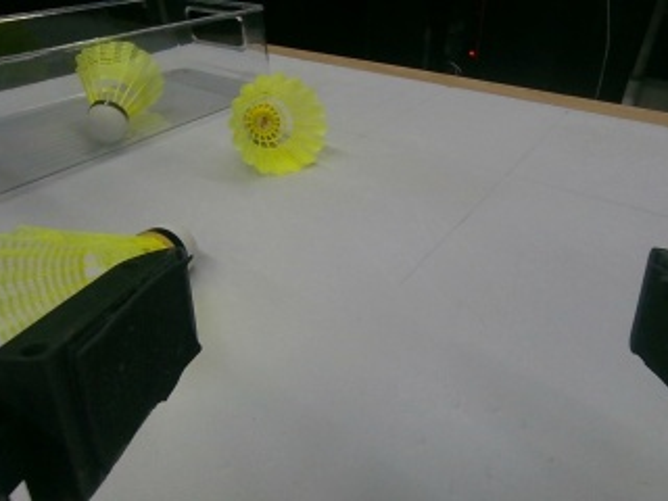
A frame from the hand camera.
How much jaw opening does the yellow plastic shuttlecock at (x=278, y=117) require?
The yellow plastic shuttlecock at (x=278, y=117): about 6.2 centimeters.
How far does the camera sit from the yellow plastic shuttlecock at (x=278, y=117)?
31.2 centimeters from the camera.
